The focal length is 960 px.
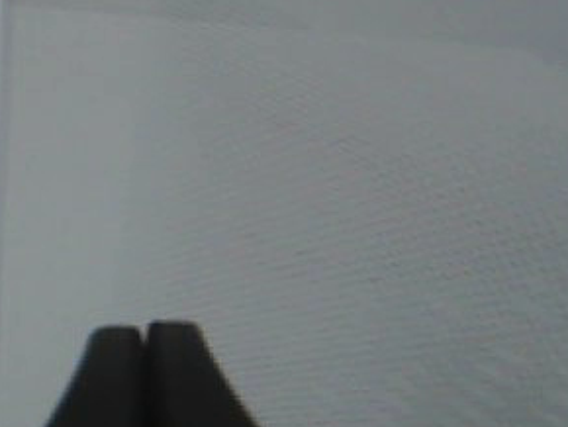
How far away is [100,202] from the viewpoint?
9.32 inches

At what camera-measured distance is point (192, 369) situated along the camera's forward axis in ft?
0.34

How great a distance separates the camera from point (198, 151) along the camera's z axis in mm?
209

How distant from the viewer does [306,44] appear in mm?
181

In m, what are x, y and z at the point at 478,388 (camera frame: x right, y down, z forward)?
(0.037, 0.034, 0.198)

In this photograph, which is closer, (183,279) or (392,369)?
(392,369)

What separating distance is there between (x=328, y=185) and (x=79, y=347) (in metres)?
0.11

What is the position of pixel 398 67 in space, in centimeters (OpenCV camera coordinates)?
(2.0, -2.6, 17.3)

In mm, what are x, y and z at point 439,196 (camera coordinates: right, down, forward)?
(28, -3, 181)

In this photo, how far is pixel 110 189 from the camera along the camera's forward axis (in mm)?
232

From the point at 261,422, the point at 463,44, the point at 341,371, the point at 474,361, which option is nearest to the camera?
the point at 463,44

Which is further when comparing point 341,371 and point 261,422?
point 261,422

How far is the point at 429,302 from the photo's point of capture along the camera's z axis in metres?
0.20

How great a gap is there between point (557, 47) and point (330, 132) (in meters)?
0.05

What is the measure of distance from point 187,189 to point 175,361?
0.11m

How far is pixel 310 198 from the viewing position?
0.650ft

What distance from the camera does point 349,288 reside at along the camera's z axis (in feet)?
0.67

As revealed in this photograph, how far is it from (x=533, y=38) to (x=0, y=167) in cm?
15.0

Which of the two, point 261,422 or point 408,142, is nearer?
point 408,142

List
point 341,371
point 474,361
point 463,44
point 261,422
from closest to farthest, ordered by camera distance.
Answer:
point 463,44 < point 474,361 < point 341,371 < point 261,422

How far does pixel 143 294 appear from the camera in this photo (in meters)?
0.24

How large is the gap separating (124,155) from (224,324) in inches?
1.84

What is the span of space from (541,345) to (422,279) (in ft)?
0.08
